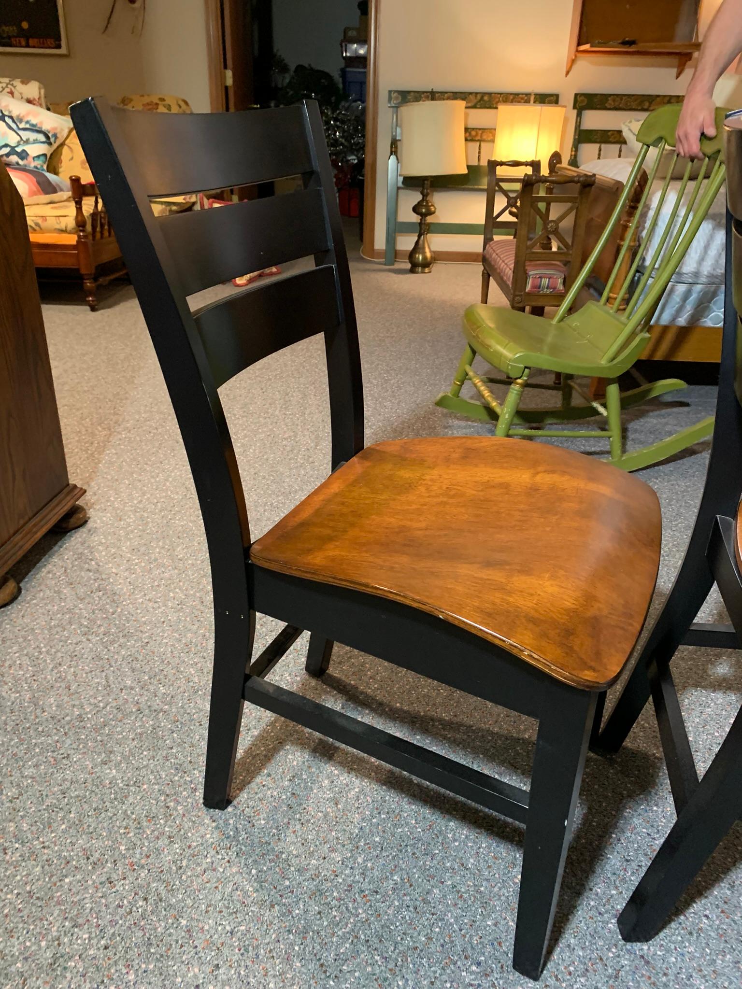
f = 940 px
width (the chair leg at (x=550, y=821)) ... 0.05 m
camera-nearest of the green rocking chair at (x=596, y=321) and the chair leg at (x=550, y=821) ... the chair leg
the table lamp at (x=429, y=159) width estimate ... 0.28 m
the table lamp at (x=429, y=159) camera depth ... 4.08 m
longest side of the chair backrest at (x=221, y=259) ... 0.58 m
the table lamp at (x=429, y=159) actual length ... 0.76 m
